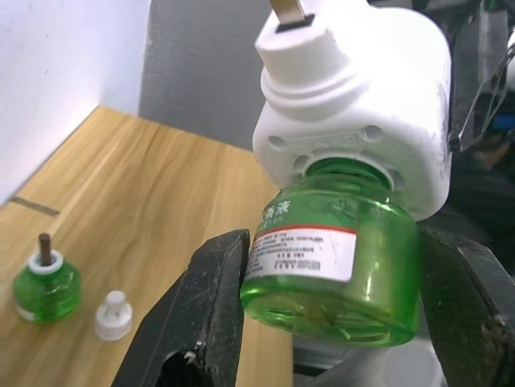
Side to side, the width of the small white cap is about 2.6 centimetres.
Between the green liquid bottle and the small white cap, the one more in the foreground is the green liquid bottle.
